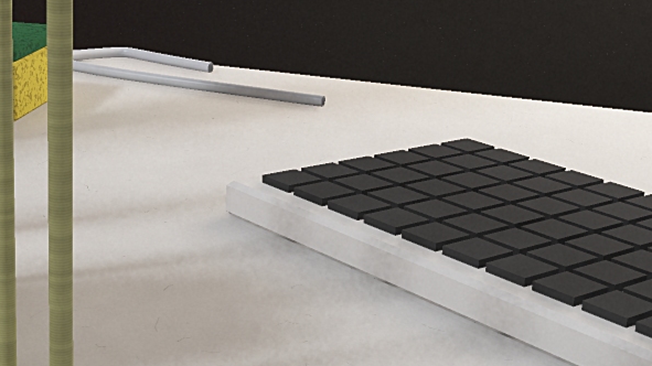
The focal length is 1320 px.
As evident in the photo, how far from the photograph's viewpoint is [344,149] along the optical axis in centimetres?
60.5

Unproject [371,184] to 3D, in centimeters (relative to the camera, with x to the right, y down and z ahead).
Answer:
(1.7, 0.1, 49.2)

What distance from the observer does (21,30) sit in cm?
66.0

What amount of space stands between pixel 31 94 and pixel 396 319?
0.956 ft

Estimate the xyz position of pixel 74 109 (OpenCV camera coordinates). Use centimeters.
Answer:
(-12.4, -3.6, 65.3)

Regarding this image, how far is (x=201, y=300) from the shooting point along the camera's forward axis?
0.42 metres

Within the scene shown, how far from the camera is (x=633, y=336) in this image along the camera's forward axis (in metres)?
0.37

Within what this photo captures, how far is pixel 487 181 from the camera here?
50.4cm

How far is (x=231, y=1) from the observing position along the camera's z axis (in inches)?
43.85

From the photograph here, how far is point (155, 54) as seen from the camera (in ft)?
2.53

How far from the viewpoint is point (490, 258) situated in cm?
42.0

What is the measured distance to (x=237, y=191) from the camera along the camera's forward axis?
19.45 inches

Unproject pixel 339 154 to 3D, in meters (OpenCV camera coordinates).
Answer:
(0.006, -0.013, 0.595)
